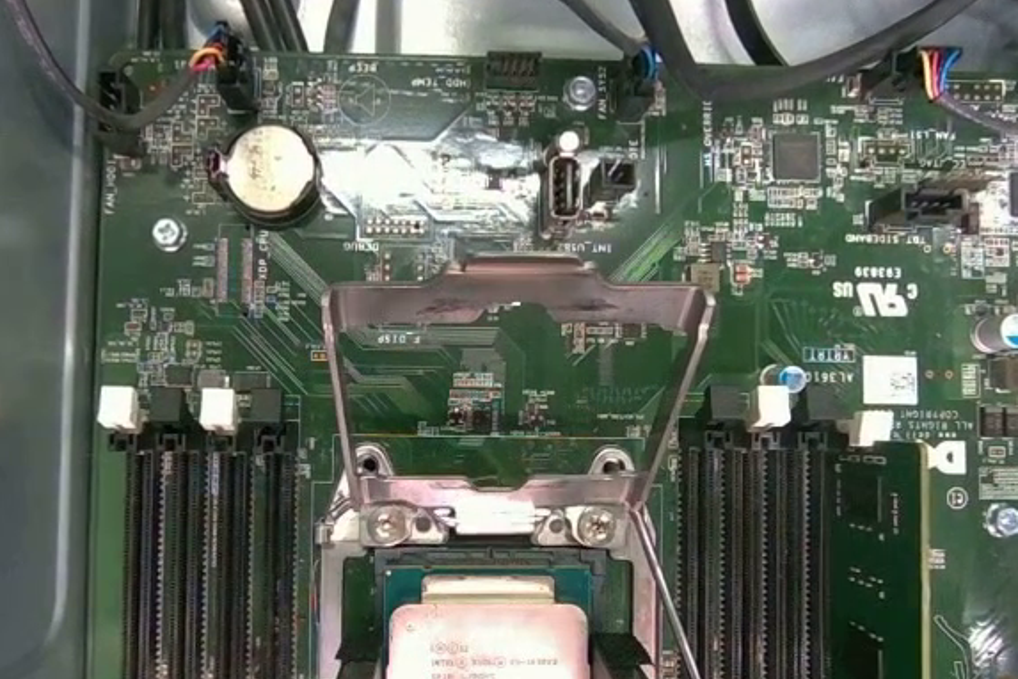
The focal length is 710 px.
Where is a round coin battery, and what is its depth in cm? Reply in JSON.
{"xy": [267, 171], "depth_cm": 15.7}
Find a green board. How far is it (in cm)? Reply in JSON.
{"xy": [185, 326], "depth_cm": 16.1}
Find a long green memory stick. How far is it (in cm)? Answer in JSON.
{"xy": [876, 603], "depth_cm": 14.1}
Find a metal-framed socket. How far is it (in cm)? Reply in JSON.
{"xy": [494, 525], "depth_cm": 15.6}
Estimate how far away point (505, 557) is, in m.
0.156
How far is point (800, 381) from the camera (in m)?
0.156
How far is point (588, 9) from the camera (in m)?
0.125
